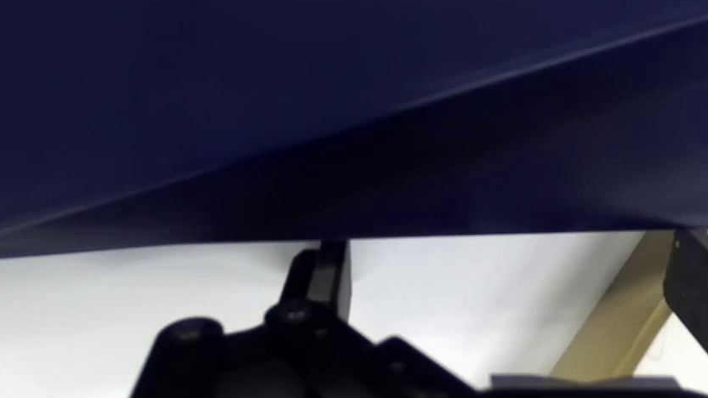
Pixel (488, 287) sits 16.3 cm from the camera.
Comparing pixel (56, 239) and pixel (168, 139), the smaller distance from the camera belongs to pixel (168, 139).
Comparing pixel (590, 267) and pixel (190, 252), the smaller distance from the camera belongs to pixel (190, 252).
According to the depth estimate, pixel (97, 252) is 13.9 cm from the camera.
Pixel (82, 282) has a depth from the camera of 13.9 cm.
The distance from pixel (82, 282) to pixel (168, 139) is 5.4 cm.
